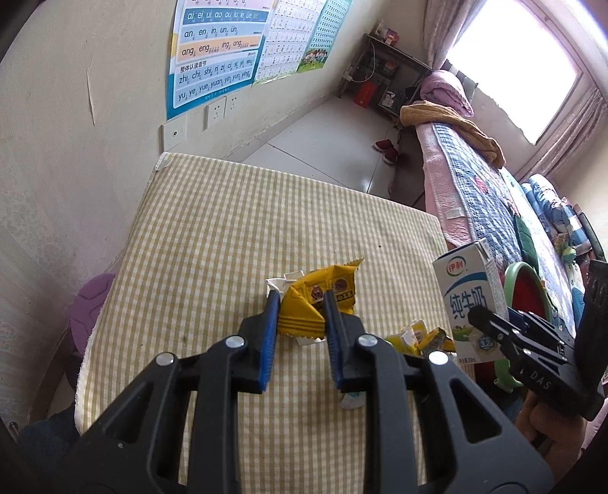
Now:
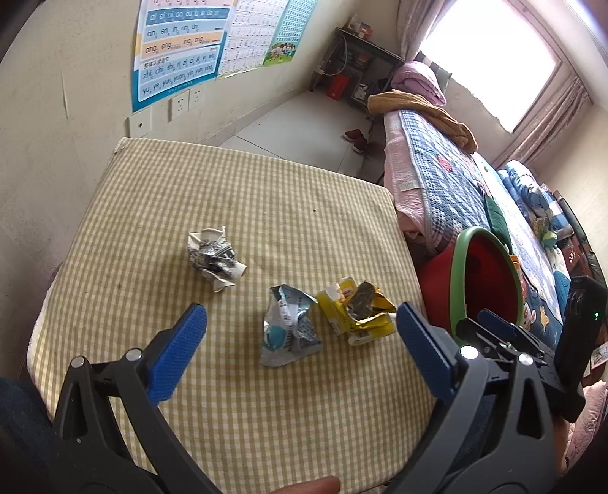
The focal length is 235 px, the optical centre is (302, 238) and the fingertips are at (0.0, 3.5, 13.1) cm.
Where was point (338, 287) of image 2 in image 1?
[412, 331]
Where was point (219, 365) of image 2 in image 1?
[301, 413]
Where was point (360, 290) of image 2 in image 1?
[434, 336]
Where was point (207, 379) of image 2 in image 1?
[290, 428]
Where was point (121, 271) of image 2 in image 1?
[185, 321]
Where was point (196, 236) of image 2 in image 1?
[273, 284]
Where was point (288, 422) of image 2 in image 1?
[360, 453]
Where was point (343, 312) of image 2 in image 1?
[418, 356]
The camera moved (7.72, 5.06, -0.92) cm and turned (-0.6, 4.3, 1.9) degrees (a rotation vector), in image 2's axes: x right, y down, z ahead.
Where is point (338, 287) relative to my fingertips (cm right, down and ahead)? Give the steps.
Same point in image 1: (412, 331)
Lens distortion: too large to triangulate
Depth by eye ≈ 26.3 cm
Right of the camera = (x - centre x) × depth / focal length = (338 - 302) × 26.3 / 235 = 4.0 cm
Down from the camera = (y - centre y) × depth / focal length = (287 - 238) × 26.3 / 235 = 5.5 cm
From the fingertips = (right, down, depth) - fingertips = (4.0, 5.5, 26.3) - (0.0, 3.5, 13.1) = (4.0, 2.0, 13.2) cm
Is that point where the fingertips would close? no
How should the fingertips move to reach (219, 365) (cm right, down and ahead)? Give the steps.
Same point in image 1: (301, 413)
Lens distortion: too large to triangulate
Depth by eye ≈ 20.6 cm
Right of the camera ≈ -8.6 cm
Down from the camera ≈ 13.2 cm
From the fingertips = (right, down, depth) - fingertips = (-8.6, 13.2, 20.6) - (0.0, 3.5, 13.1) = (-8.6, 9.7, 7.5) cm
Is that point where the fingertips would close? no
